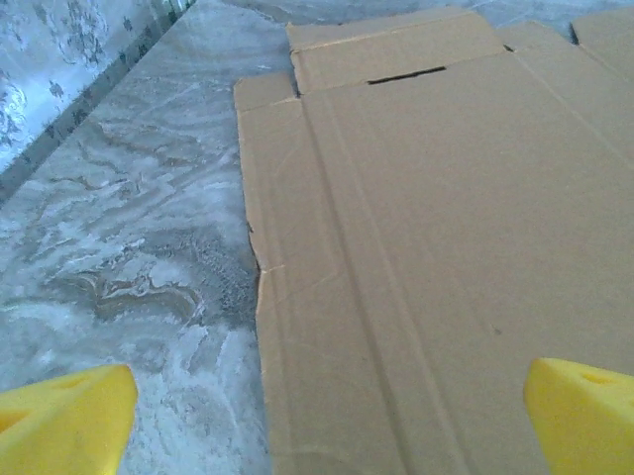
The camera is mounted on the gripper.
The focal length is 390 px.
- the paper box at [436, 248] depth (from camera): 19.4 centimeters.
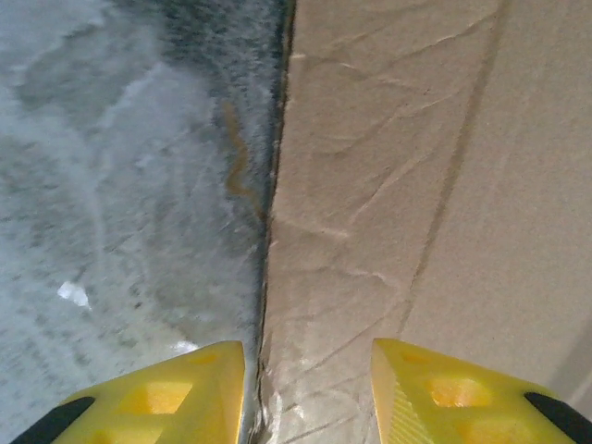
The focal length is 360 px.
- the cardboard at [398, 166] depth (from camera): 9.3 centimeters.
